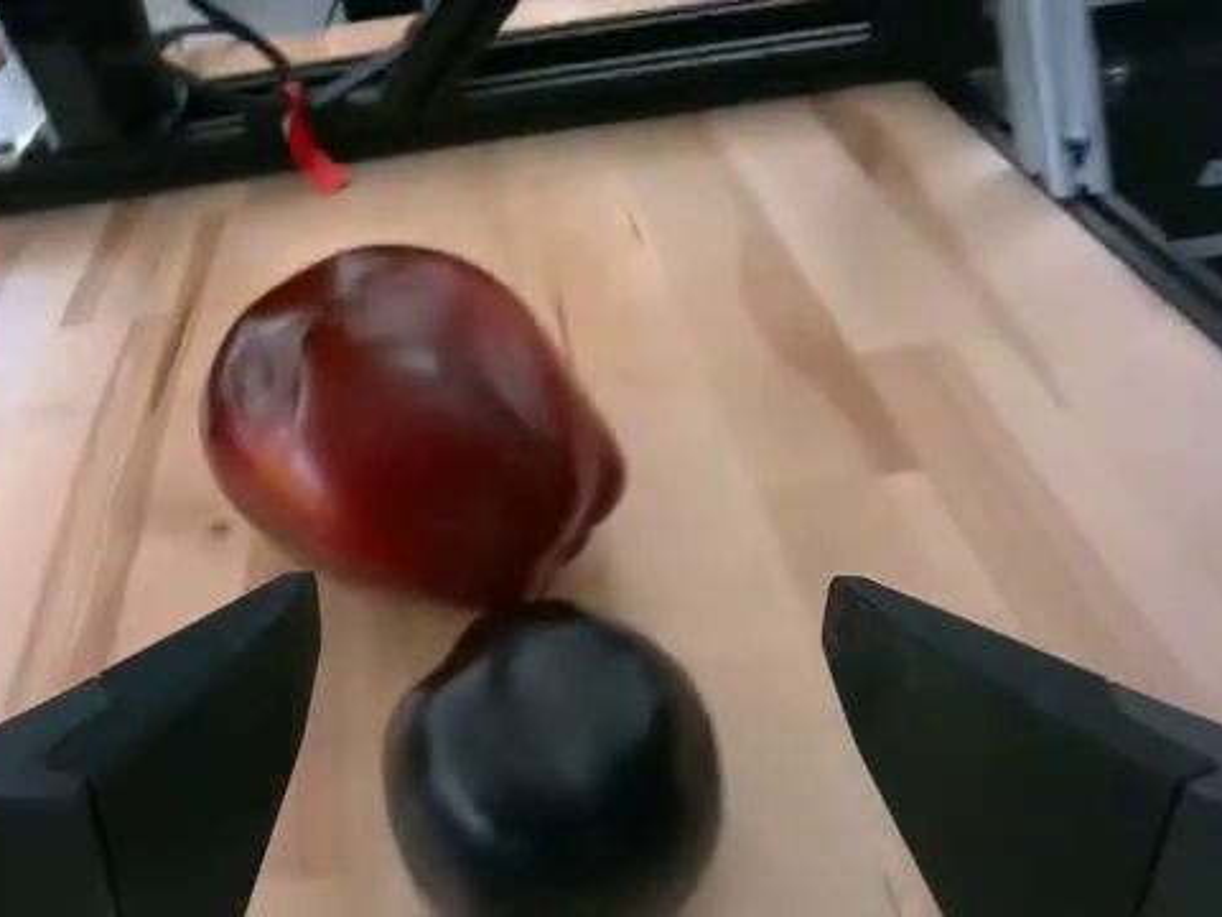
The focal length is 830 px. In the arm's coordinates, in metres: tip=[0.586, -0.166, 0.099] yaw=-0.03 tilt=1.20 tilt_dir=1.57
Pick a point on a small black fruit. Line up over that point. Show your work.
Small black fruit: pixel (548, 760)
Spot straight below the gripper: (582, 730)
Gap right in the picture ≈ -0.006 m
Gap up in the picture ≈ -0.005 m
Picture right, in the arm's axes = (cos(yaw), sin(yaw)) = (cos(-0.03), sin(-0.03)) = (1.000, -0.030)
Picture up, in the arm's axes = (-sin(yaw), cos(yaw)) = (0.030, 1.000)
Move = gap right × picture right + gap up × picture up = -0.006 × (1.000, -0.030) + (-0.005) × (0.030, 1.000) = (-0.006, -0.005) m
Target = tip + move = (0.586, -0.166) + (-0.006, -0.005) = (0.580, -0.171) m
Length of the move = √((-0.006)² + (-0.005)²) = 0.008 m
Lined up before moving (within 0.02 m)? 0.008 < 0.02, so yes
